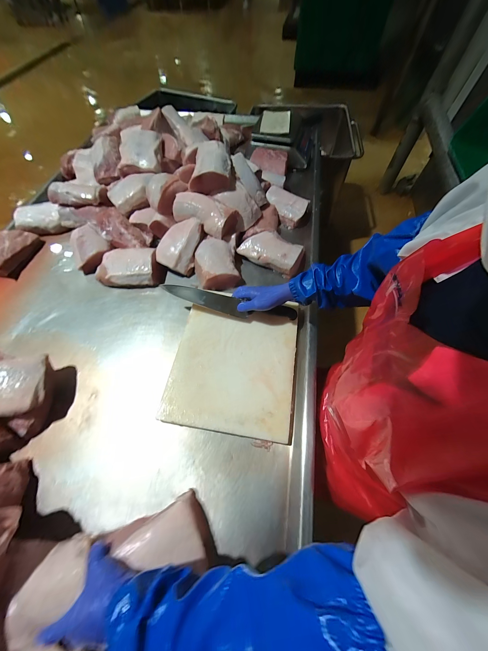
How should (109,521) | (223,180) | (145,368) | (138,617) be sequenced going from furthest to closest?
(223,180), (145,368), (109,521), (138,617)

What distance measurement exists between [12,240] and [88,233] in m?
0.279

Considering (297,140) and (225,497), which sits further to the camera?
(297,140)

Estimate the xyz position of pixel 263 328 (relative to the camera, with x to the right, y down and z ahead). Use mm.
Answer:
(55, 9, 629)

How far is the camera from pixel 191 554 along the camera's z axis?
395 mm

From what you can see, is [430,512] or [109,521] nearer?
[430,512]

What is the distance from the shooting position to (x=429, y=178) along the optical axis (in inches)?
61.42

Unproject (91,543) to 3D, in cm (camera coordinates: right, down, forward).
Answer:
(-26.3, 37.5, 39.5)

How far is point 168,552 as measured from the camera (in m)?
0.384

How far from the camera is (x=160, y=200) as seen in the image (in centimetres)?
69.8

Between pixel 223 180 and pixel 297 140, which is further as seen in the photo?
pixel 297 140

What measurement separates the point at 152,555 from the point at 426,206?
2.193 meters

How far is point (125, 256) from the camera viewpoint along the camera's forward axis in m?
0.726

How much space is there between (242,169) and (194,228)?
24.5cm

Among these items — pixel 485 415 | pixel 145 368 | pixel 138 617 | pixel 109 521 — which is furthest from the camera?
pixel 145 368

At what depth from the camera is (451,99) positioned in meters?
1.706

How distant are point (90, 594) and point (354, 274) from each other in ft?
2.266

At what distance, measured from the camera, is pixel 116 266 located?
0.708 m

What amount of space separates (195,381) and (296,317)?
12.00 inches

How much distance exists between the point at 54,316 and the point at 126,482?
51.7cm

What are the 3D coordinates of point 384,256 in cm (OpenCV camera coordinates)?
(22.6, -11.1, 36.9)

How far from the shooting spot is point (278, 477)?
49.2 centimetres

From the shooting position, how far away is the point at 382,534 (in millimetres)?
163
